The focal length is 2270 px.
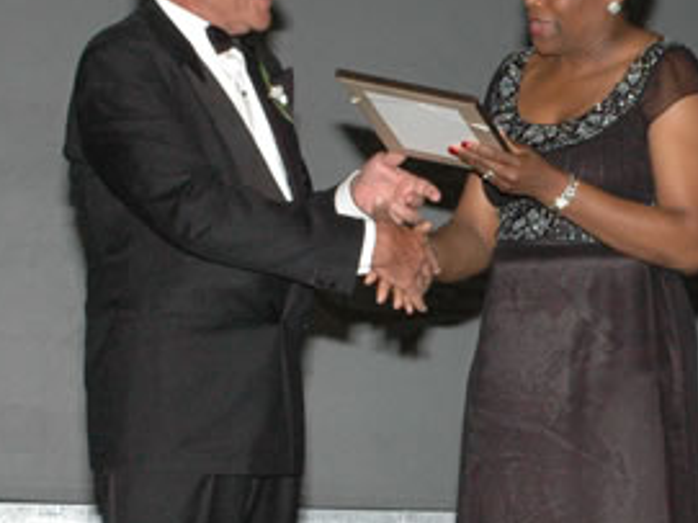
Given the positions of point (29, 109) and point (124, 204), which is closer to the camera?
point (124, 204)

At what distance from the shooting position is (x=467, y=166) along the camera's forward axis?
11.2 ft

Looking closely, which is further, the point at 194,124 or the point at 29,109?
the point at 29,109

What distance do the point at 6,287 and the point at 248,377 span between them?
1.90 metres

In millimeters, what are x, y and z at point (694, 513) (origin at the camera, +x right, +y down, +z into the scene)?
(536, 393, 3506)

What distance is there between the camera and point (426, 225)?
146 inches

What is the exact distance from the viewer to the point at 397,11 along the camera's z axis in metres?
5.35

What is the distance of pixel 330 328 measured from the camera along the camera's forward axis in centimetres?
532

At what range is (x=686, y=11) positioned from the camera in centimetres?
539

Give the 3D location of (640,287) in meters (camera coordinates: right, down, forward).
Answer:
(0.45, 0.04, 3.50)

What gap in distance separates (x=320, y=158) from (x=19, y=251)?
0.71 meters

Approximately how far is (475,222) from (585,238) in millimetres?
317

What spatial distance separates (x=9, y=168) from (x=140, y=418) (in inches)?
77.1

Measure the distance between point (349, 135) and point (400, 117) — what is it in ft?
6.20

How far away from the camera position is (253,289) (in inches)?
138

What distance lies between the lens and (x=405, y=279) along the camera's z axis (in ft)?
11.6

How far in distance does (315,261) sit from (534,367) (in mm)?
378

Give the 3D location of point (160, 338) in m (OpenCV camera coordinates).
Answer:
(-0.28, 0.12, 3.45)

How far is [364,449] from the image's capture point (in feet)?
17.3

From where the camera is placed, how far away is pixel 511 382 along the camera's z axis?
11.5 ft

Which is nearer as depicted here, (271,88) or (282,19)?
(271,88)
